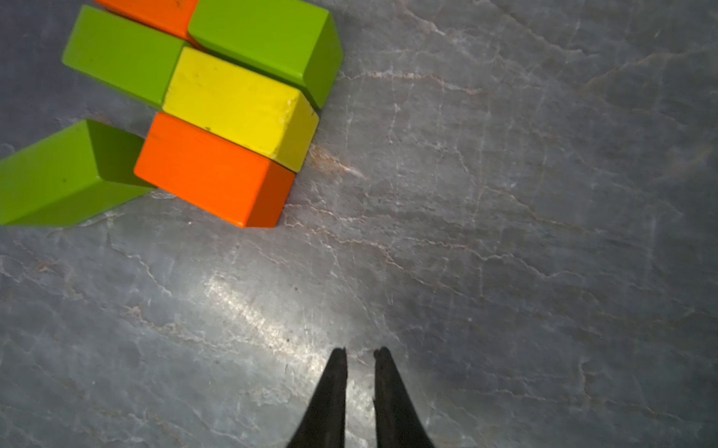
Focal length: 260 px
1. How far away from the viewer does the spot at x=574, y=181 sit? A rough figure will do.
122 mm
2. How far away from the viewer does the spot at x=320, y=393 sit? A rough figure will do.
72 mm
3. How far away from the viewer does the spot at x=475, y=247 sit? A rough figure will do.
126 mm
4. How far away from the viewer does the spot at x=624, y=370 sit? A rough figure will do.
117 mm
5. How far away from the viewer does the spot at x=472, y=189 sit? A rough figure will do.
127 mm
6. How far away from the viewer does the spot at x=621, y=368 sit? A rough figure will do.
117 mm
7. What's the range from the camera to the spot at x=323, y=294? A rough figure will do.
134 mm
